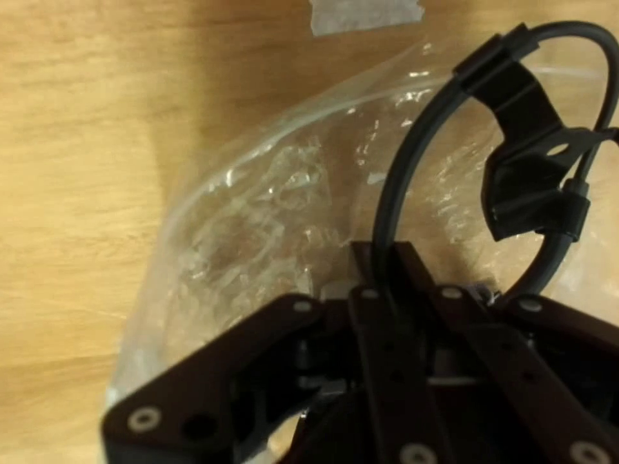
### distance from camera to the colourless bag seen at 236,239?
It's roughly 21.9 cm from the lens.

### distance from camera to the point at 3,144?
It's roughly 18.9 cm from the lens.

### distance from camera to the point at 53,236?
It's roughly 21.5 cm from the lens.

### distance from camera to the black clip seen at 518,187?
It's roughly 15.5 cm from the lens.

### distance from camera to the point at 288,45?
It's roughly 18.1 cm from the lens.

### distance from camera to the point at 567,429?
It's roughly 7.3 cm from the lens.

